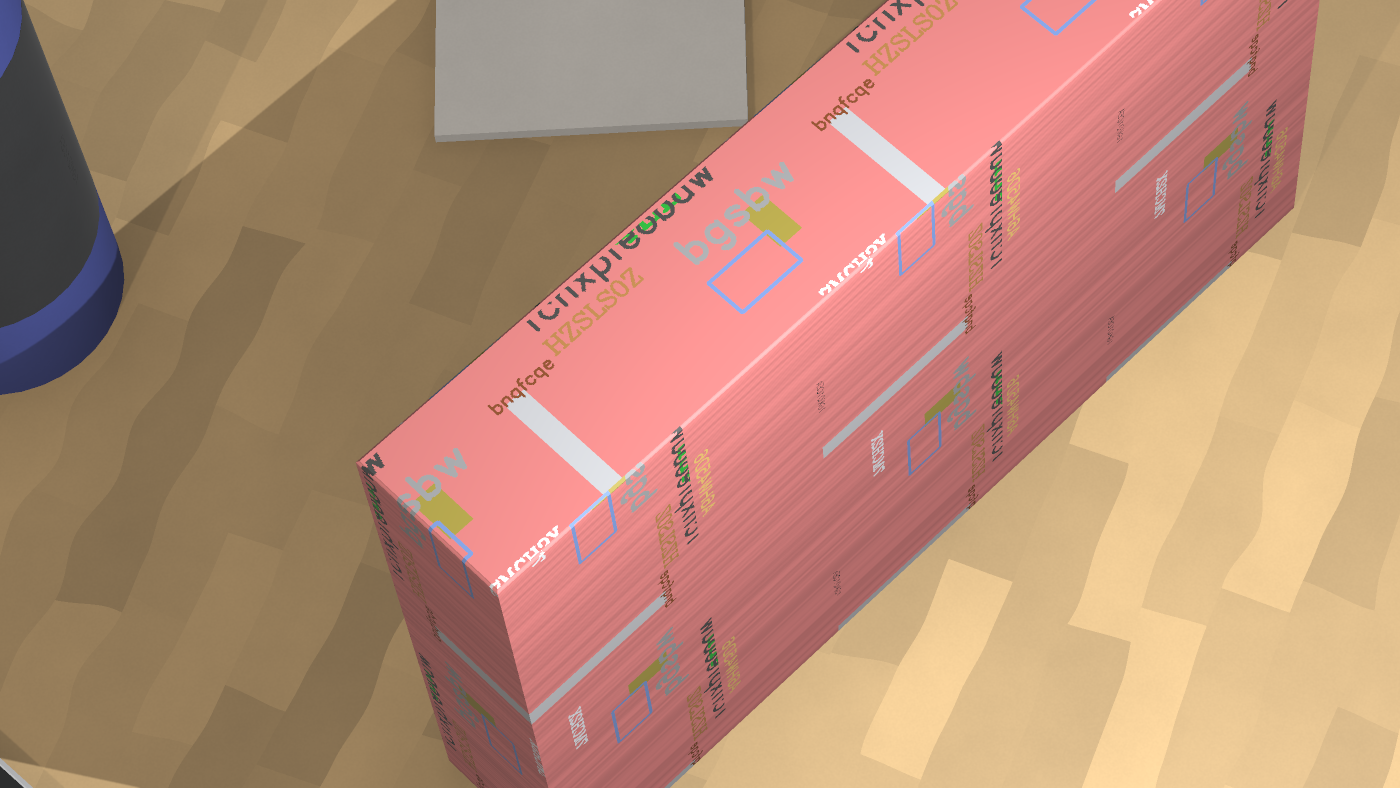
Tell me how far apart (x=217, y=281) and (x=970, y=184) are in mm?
313

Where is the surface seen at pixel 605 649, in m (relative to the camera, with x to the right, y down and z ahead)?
(-0.025, 0.068, 1.070)

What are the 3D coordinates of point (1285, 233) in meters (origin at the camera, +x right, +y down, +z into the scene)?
(0.182, -0.050, 1.250)

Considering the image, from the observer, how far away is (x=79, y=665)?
1.21 metres

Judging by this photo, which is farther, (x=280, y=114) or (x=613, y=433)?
(x=280, y=114)

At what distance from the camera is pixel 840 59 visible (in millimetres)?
1060

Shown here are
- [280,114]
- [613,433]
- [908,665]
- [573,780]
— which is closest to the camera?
[613,433]

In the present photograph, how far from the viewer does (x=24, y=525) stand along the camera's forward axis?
1.23m

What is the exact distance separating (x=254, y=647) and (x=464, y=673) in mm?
140

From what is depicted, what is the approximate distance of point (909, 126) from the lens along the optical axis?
104.9cm

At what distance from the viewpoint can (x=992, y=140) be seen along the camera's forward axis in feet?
3.43

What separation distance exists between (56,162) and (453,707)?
0.20m

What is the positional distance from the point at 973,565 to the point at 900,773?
2.77 inches

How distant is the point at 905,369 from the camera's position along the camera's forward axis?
1099 mm

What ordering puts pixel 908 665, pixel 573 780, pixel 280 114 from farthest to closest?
pixel 280 114
pixel 908 665
pixel 573 780

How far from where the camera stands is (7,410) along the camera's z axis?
4.104ft

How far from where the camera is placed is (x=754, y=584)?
112.0 centimetres

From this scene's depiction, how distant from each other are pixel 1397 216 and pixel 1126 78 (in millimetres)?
200

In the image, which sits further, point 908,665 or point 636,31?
point 636,31

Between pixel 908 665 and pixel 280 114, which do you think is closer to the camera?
pixel 908 665

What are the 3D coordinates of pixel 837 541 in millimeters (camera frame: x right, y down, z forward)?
(39, 42, 1146)

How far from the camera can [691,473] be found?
103.5 cm

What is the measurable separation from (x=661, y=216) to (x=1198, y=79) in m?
0.17
